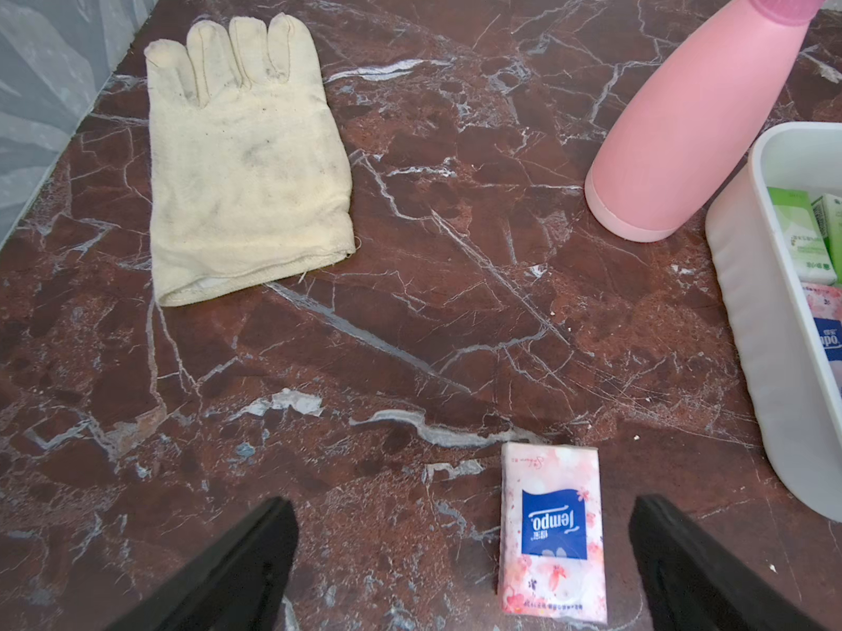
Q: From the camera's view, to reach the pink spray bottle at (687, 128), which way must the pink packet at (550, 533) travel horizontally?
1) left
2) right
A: 2
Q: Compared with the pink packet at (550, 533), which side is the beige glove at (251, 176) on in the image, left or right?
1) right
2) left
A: 2
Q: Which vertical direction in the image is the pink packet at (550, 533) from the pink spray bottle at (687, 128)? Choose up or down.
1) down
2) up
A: 1
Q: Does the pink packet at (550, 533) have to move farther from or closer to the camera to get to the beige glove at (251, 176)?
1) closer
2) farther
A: 2
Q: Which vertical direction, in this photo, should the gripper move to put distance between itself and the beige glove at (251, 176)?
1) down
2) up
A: 1
